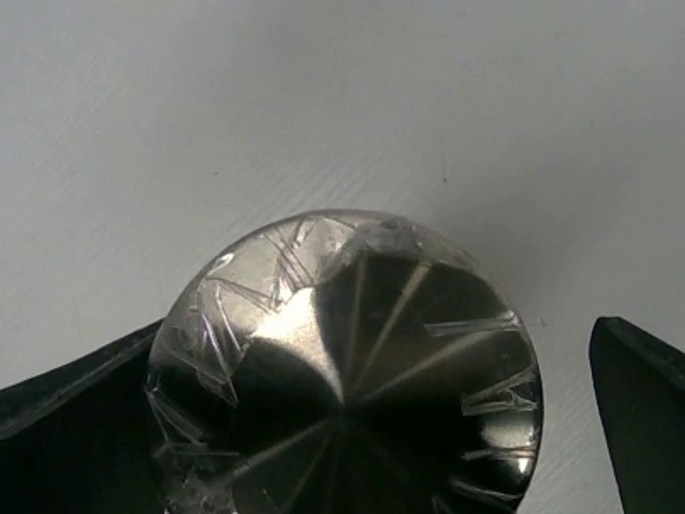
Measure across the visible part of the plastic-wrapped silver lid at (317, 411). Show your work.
Physical size: about 6.5 cm
Edge pixels: (153, 411), (541, 411)
Apparent size = 541 - 153 = 388 px
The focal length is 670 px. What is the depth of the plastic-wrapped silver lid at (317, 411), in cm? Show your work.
Depth = focal length * physical size / apparent size = 670 * 6.5 / 388 = 11.2 cm
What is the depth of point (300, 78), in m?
0.26
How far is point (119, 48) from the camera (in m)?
0.26
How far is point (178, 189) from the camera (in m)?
0.26
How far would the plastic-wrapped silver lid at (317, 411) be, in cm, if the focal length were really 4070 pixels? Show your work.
Depth = focal length * physical size / apparent size = 4070 * 6.5 / 388 = 68.2 cm
